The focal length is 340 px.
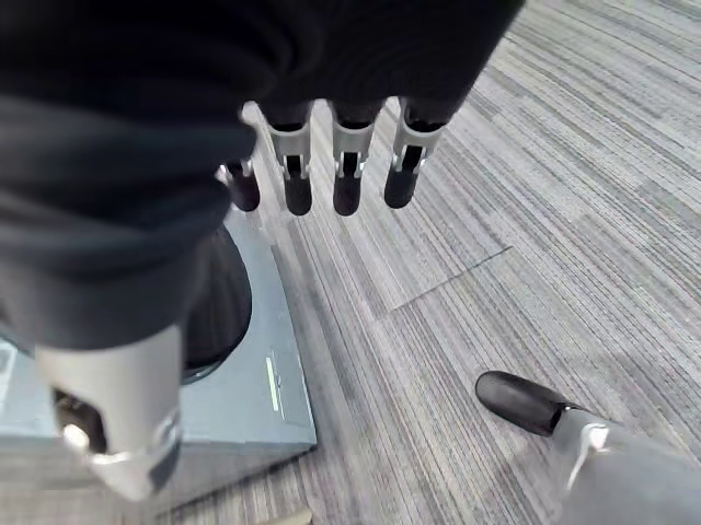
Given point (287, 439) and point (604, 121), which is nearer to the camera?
point (287, 439)

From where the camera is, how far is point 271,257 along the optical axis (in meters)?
0.88

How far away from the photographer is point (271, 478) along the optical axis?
0.64 m

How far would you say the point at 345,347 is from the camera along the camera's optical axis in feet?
2.22

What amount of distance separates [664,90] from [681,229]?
1.003ft

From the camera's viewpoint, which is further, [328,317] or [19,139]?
[328,317]

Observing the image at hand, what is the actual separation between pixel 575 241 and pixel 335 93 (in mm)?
636

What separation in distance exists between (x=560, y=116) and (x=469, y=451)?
0.67 meters

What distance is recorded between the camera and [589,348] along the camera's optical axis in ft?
1.64

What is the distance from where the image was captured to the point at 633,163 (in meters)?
0.59

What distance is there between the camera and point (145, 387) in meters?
0.09

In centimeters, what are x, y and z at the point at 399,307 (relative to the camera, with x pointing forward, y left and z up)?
(66.5, -11.0, -5.0)

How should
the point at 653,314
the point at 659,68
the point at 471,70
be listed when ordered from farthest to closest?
the point at 659,68 → the point at 653,314 → the point at 471,70

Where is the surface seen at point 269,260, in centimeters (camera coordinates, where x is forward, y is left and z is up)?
(86.2, 18.4, 5.4)

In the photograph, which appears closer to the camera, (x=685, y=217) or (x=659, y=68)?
(x=685, y=217)

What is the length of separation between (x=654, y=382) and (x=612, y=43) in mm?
711

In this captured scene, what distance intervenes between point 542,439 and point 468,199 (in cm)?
45.2

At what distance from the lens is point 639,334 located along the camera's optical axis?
483 millimetres

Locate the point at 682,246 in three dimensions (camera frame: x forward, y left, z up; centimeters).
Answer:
(50.6, -50.3, 5.3)

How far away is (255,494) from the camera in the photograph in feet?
2.09

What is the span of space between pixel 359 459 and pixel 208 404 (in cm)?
28.5

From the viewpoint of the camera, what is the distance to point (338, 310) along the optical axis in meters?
0.73

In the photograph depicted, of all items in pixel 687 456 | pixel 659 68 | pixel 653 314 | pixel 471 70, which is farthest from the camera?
pixel 659 68
